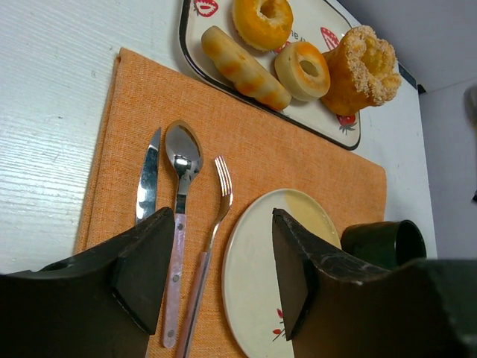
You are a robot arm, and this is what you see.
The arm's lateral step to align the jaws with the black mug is 0.203 meters to the right.
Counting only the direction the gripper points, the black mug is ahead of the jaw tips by 0.097 meters.
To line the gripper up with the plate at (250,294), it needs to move 0.024 meters to the right.
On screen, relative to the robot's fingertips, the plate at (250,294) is lower.
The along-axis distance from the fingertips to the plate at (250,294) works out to 0.023 meters.
